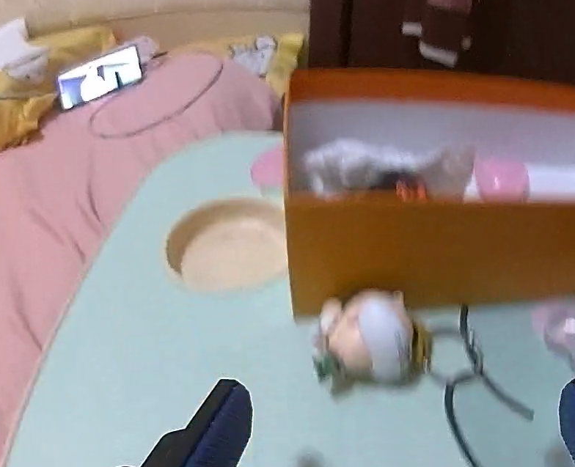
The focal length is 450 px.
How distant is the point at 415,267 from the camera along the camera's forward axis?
0.179 metres

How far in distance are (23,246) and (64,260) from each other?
0.246ft

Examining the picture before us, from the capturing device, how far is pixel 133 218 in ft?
0.884

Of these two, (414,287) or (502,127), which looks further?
(502,127)

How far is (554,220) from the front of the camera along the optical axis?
16.1cm

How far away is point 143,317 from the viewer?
0.688ft

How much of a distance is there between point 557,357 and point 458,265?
0.220ft

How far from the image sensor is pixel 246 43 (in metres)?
0.767

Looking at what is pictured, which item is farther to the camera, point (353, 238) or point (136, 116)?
point (136, 116)

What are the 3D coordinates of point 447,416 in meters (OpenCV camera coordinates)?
(0.061, 0.073, 0.159)

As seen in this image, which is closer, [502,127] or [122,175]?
[502,127]

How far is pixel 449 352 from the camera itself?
0.599 feet

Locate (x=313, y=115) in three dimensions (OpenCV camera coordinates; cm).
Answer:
(1.4, -7.1, 26.5)

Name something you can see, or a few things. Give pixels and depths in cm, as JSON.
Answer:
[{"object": "figurine", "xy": [370, 342], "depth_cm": 15.7}, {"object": "orange box", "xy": [500, 251], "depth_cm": 17.3}]

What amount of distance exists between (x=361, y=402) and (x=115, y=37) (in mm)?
929

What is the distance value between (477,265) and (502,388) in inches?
2.17

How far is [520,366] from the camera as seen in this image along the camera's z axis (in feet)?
0.566

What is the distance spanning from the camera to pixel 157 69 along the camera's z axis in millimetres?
747
